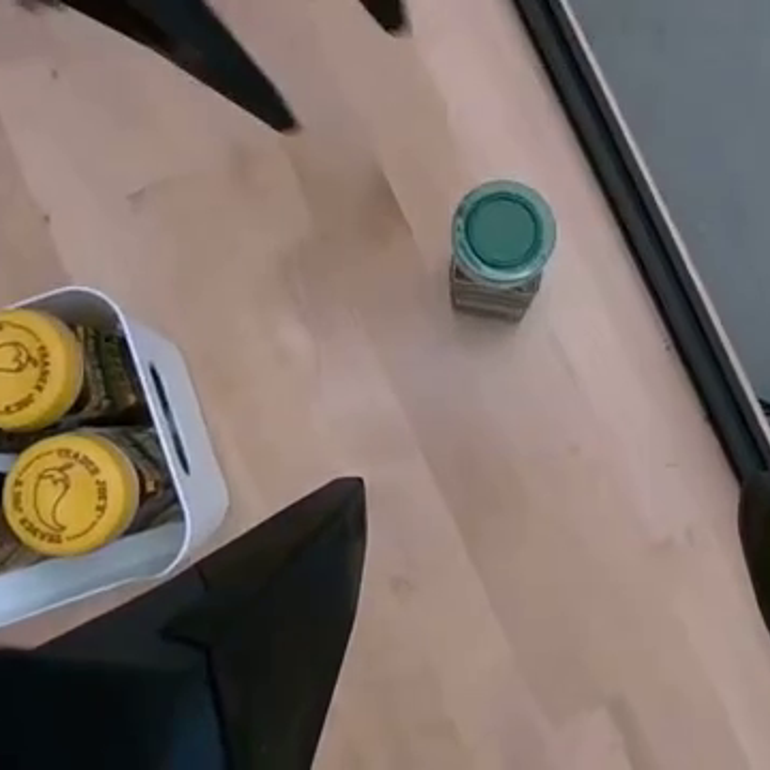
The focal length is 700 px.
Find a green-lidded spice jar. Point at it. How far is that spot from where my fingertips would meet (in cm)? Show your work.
Where the fingertips would meet: at (553, 509), depth ≈ 10.9 cm
Green-lidded spice jar: at (503, 221), depth ≈ 29.7 cm
Forward = object depth − fingertip depth = 29.7 − 10.9 = 18.8 cm
Right of the fingertips ≈ -0.3 cm
Down from the fingertips ≈ -9.1 cm
Total distance = √(forward² + right² + down²) = √(18.8² + (-0.3)² + (-9.1)²) = 20.9 cm
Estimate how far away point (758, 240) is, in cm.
125.2
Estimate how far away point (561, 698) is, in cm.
39.0
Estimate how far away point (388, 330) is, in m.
0.398
